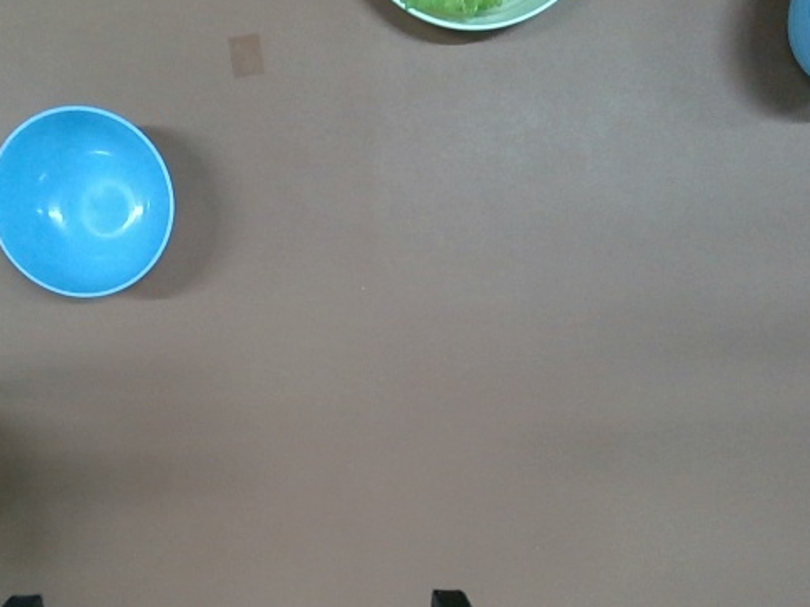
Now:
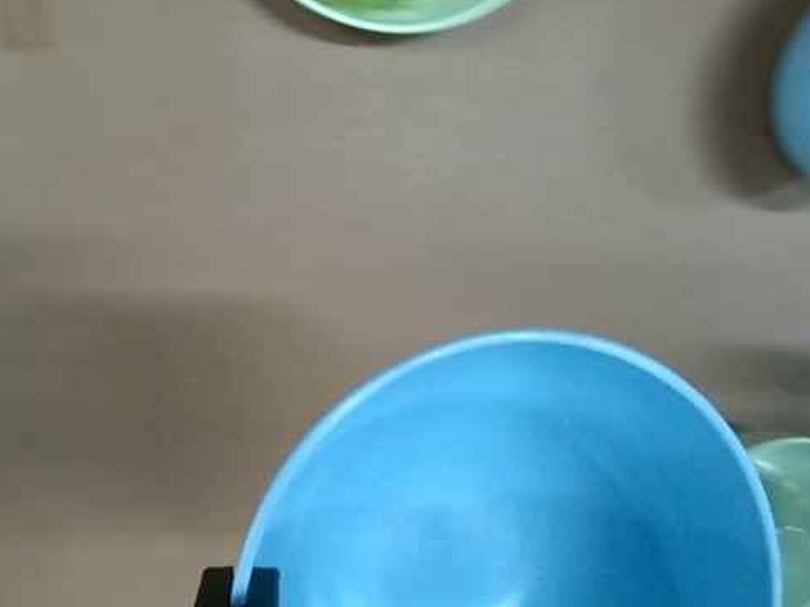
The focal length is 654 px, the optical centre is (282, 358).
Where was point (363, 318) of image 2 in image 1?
[483, 234]
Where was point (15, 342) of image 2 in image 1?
[244, 268]
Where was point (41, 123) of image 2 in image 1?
[258, 120]
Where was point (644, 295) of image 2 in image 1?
[704, 198]
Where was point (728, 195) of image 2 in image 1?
[765, 114]
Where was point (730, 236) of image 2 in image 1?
[772, 145]
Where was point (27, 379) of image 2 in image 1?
[252, 294]
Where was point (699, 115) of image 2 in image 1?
[730, 56]
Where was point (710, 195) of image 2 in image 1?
[748, 116]
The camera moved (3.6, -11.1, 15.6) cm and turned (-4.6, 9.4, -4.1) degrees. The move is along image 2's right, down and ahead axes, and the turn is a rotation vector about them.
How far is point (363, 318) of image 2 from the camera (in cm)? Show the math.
Match in image 1: (483, 234)
Lens distortion: small
Corrected for the turn = (483, 234) rotated by (4.6, -9.4, 4.1) degrees = (383, 195)
Shift in y = 195 - 318 = -123 px
Pixels from centre = 195 - 358 = -163 px
Depth = (focal length · move down - pixels from centre · move ahead) / shift = (654 · (-11.1) - (-163) · 15.6) / (-123) = (-7259.4 - (-2542.8)) / (-123) = -4716.6 / (-123) = 38.3 cm
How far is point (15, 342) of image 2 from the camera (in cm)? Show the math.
Match in image 1: (244, 268)
Lens distortion: small
Corrected for the turn = (244, 268) rotated by (4.6, -9.4, 4.1) degrees = (142, 204)
Shift in y = 204 - 342 = -138 px
Pixels from centre = 204 - 358 = -154 px
Depth = (focal length · move down - pixels from centre · move ahead) / shift = (654 · (-11.1) - (-154) · 15.6) / (-138) = (-7259.4 - (-2402.4)) / (-138) = -4857 / (-138) = 35.2 cm
